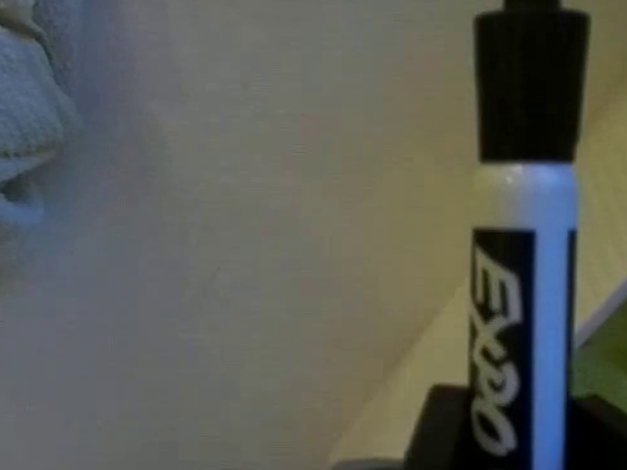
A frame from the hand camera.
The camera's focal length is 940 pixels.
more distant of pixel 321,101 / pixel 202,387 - pixel 202,387
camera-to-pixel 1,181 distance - 40 centimetres
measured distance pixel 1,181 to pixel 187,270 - 9 centimetres
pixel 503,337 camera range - 14 centimetres
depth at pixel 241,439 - 49 centimetres
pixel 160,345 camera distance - 47 centimetres
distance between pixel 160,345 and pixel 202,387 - 3 centimetres
